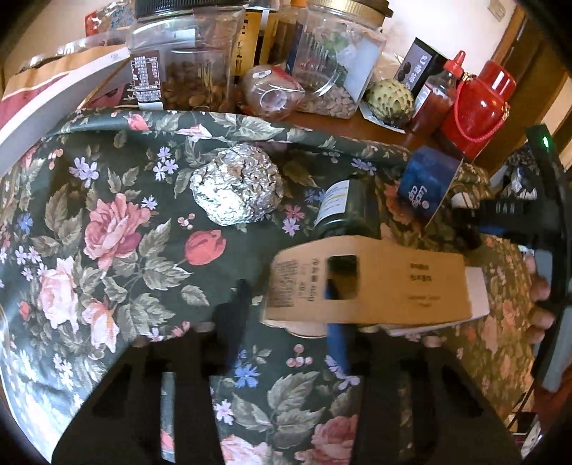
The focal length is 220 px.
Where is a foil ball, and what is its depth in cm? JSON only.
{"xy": [239, 187], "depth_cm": 12.4}
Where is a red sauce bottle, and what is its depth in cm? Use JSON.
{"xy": [435, 99], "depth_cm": 23.1}
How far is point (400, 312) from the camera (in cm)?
8.4
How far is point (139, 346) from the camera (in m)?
0.064
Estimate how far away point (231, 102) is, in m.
0.179
